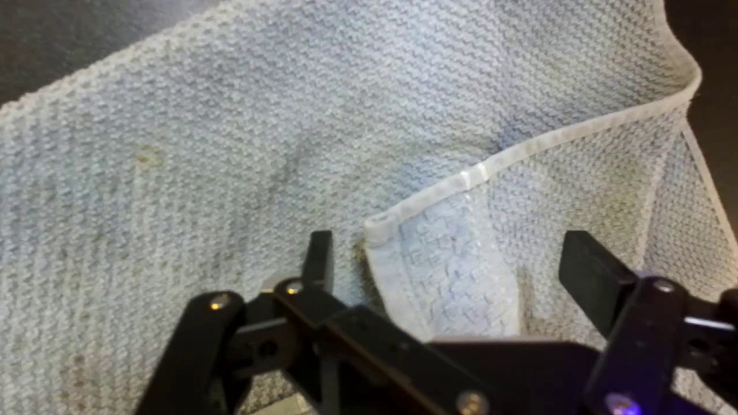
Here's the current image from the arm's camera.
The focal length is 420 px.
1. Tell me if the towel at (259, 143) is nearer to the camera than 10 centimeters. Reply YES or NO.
NO
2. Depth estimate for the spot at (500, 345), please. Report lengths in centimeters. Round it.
10 centimeters, roughly.
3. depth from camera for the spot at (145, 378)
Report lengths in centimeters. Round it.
The depth is 15 centimeters.
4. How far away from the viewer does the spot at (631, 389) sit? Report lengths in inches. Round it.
Estimated at 3 inches.
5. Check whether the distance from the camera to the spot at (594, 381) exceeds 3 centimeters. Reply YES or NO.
YES
